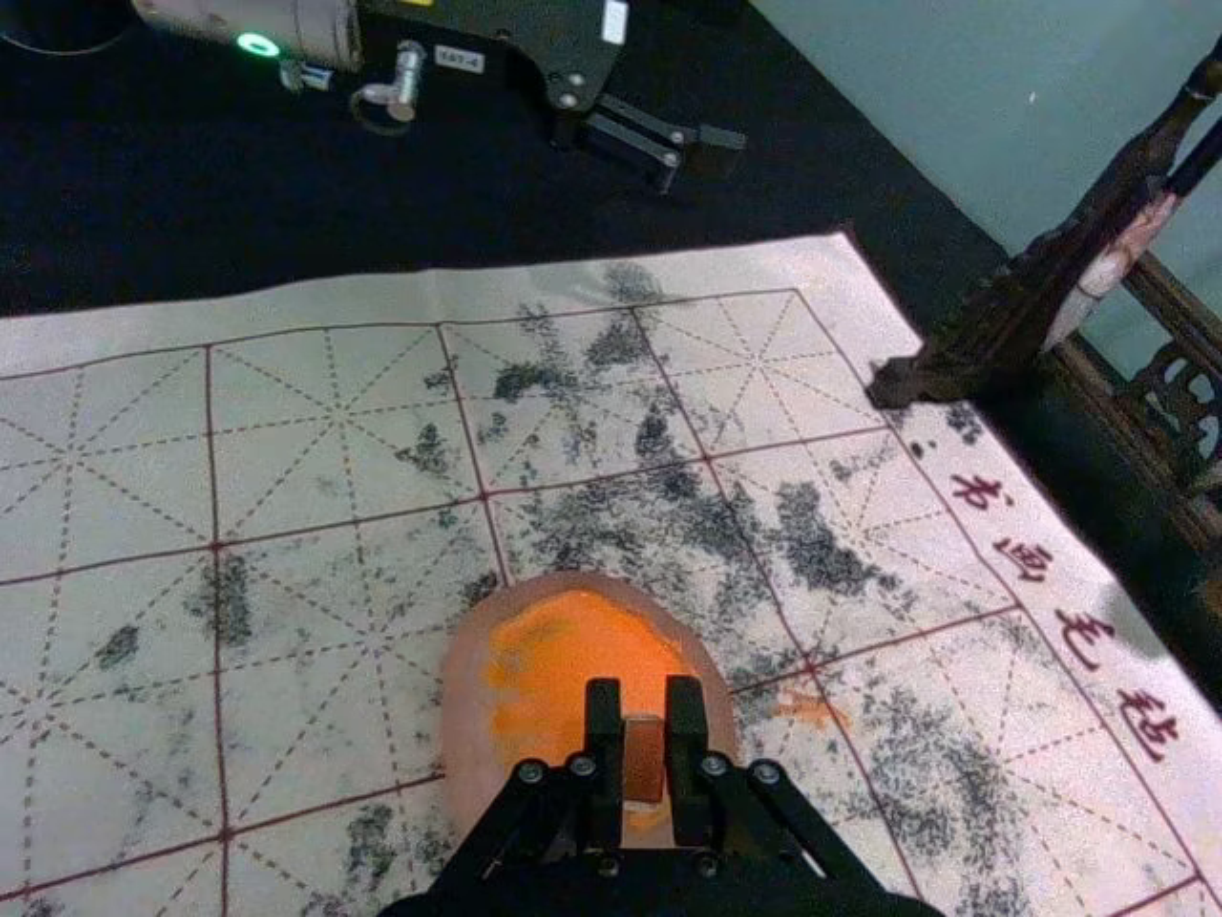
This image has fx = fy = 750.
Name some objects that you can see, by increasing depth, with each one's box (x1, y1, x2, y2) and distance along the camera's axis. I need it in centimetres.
1. round orange paint dish: [443, 573, 737, 833], 24.4 cm
2. white calligraphy practice mat: [0, 235, 1222, 917], 27.2 cm

